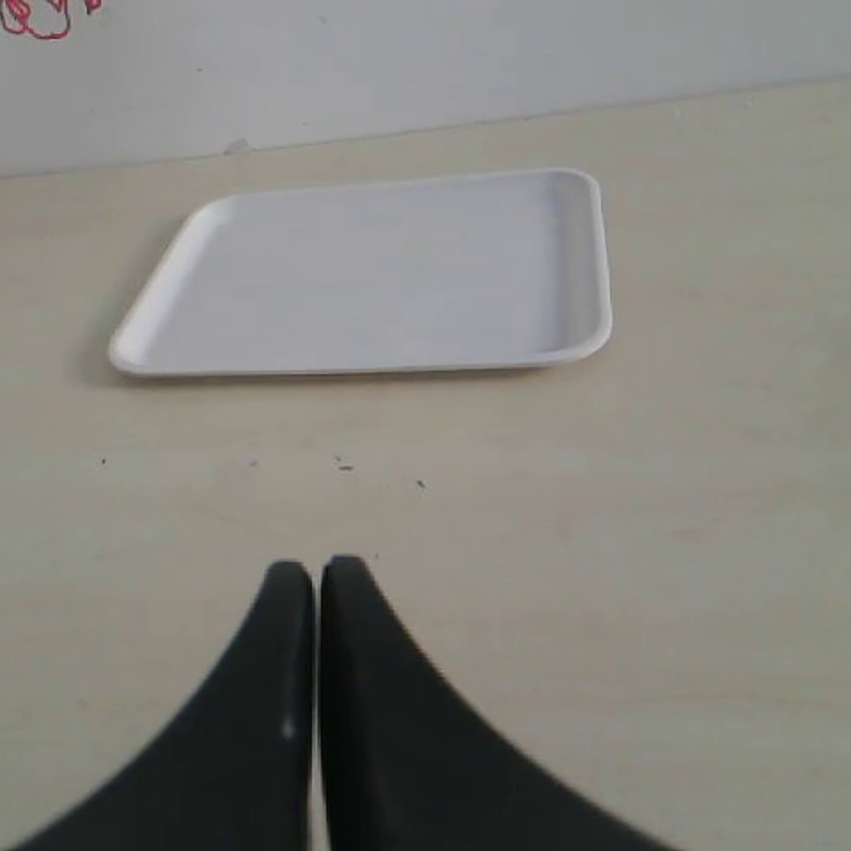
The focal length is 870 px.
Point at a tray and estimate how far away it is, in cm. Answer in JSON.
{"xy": [481, 270], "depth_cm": 48.4}
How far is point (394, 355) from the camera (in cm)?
43.7
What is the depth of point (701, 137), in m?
0.558
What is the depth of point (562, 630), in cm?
30.0
